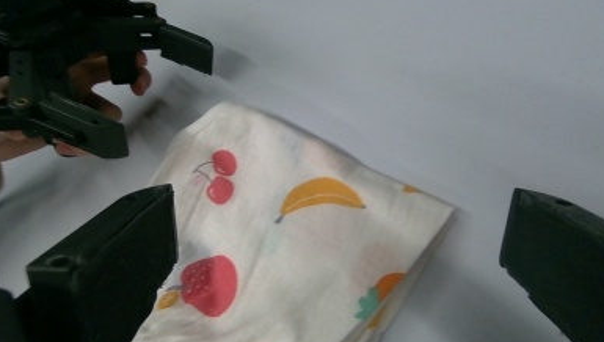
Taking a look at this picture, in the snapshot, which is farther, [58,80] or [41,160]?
[41,160]

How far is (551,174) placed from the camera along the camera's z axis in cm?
13.5

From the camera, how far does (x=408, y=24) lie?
0.21m

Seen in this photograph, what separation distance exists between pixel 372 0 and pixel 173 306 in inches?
9.03

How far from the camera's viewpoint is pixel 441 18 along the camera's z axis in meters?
0.20

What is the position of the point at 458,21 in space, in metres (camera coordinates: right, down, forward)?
(0.090, -0.086, 0.193)

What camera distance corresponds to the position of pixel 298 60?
0.24 m

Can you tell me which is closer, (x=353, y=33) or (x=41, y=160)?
(x=353, y=33)

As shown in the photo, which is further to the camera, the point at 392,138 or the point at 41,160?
the point at 41,160

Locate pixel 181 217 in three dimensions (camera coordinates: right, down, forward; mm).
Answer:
(-68, 26, 191)

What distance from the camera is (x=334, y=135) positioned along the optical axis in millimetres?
194

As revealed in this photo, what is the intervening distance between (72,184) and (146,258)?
288 millimetres

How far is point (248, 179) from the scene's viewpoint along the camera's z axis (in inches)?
7.35

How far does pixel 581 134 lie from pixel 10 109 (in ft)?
0.85

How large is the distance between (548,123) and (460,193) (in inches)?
1.89

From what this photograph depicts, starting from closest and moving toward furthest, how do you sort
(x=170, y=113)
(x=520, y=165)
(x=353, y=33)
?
(x=520, y=165) < (x=353, y=33) < (x=170, y=113)

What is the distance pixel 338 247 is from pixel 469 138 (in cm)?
7.9

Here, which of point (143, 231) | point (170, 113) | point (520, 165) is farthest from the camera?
point (170, 113)

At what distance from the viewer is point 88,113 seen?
171 mm

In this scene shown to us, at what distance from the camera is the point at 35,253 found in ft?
0.93

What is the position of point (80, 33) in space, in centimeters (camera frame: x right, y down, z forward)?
(-14.2, -8.8, 21.7)

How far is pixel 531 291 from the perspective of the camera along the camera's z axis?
0.08 m
